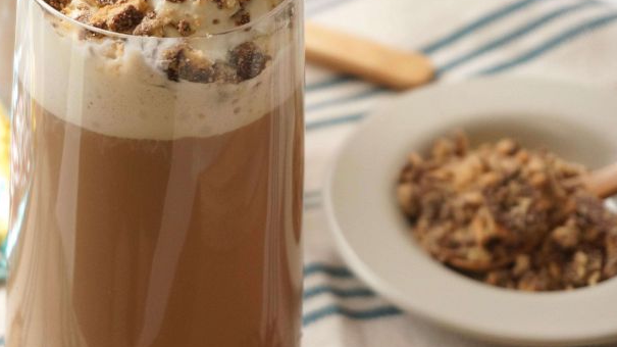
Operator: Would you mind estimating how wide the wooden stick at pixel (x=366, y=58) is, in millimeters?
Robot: About 12 mm.
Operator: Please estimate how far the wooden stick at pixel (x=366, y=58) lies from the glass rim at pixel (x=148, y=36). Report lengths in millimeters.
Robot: About 200 mm.
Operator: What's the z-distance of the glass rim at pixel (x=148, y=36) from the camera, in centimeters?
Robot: About 32.5 cm.
